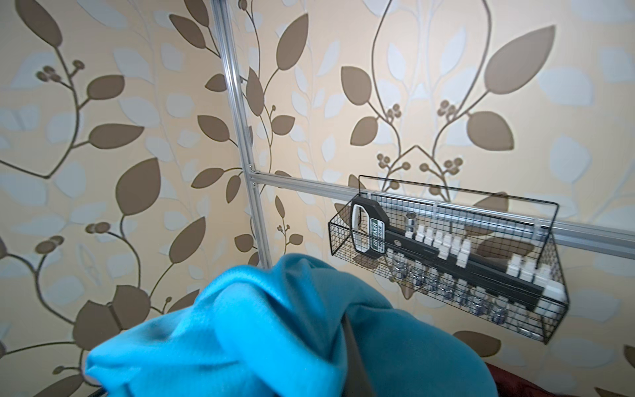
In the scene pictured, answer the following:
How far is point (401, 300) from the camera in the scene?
638 millimetres

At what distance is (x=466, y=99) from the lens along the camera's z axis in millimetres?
413

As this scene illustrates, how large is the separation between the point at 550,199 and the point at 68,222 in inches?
38.94

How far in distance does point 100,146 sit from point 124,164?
57 millimetres

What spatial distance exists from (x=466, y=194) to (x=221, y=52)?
80.2cm

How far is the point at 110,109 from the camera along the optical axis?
539mm

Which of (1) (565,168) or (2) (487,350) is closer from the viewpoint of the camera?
(1) (565,168)

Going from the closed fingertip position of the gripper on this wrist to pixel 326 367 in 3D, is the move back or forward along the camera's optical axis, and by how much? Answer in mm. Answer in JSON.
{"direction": "back", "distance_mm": 29}

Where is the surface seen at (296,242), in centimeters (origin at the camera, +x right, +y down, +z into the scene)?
(-9.9, 17.2, 83.5)

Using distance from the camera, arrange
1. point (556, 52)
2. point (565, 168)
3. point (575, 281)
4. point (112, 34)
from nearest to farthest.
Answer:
point (556, 52) < point (565, 168) < point (575, 281) < point (112, 34)

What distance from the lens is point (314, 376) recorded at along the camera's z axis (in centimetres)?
6.2

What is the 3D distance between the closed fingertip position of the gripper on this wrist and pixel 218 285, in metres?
0.044

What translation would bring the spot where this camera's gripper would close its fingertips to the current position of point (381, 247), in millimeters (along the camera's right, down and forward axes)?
(117, 50, 349)

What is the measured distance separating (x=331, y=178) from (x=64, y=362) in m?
0.780

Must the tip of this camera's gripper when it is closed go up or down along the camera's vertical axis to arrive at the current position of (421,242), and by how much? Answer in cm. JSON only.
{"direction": "down", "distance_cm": 2.8}

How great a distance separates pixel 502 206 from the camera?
429mm

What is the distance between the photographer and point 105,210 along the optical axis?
557 millimetres

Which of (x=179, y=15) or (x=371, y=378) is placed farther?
(x=179, y=15)

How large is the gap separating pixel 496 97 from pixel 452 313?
473mm

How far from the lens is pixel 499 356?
0.521m

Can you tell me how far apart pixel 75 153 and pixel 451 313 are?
0.957 metres

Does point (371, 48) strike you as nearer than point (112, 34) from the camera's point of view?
Yes

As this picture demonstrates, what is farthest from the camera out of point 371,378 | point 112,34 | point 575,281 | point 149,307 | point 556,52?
point 149,307

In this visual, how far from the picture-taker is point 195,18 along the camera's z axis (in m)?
0.654

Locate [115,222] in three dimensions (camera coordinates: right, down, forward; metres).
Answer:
(-0.538, 0.070, 0.575)

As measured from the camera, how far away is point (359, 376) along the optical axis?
6.2 cm

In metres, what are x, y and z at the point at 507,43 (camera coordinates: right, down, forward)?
(0.300, -0.228, 0.362)
